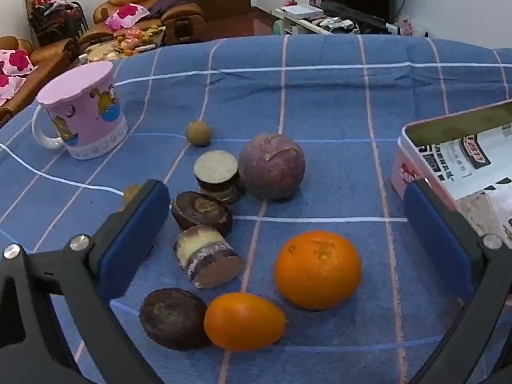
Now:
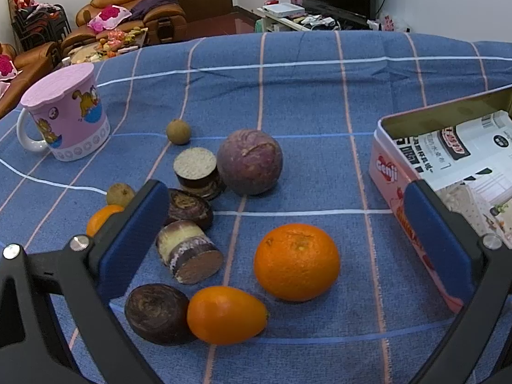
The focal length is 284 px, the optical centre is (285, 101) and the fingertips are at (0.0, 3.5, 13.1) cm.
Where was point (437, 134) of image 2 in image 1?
[459, 142]
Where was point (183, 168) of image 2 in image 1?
[204, 171]
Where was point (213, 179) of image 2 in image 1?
[234, 183]
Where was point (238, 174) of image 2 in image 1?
[260, 179]
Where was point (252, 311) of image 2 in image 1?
[269, 318]
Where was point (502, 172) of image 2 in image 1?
out of view
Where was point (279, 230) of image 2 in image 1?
[302, 238]
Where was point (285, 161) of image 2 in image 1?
[307, 166]
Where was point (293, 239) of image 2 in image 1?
[316, 247]
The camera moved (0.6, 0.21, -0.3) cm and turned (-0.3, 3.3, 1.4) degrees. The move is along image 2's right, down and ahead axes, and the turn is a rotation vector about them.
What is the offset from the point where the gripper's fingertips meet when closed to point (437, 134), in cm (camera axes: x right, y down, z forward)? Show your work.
In image 1: (459, 142)
Lens distortion: too large to triangulate
Estimated depth ≈ 23.6 cm
Right of the camera ≈ 14.2 cm
Down from the camera ≈ 3.1 cm
From the fingertips = (right, down, depth) − fingertips = (14.2, 3.1, 23.6) − (0.0, 3.5, 13.1) = (14.2, -0.4, 10.5) cm
Between the fingers? no
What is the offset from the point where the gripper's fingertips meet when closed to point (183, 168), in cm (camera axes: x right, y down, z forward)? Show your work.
In image 1: (204, 171)
Lens distortion: small
Corrected for the turn = (204, 171) rotated by (0.3, -3.3, -1.4) degrees = (188, 173)
Shift in x = 188 − 183 = 5 px, too small to triangulate
Estimated depth ≈ 19.5 cm
Right of the camera ≈ -7.5 cm
Down from the camera ≈ 4.9 cm
From the fingertips = (right, down, depth) − fingertips = (-7.5, 4.9, 19.5) − (0.0, 3.5, 13.1) = (-7.5, 1.4, 6.4) cm
Between the fingers? no
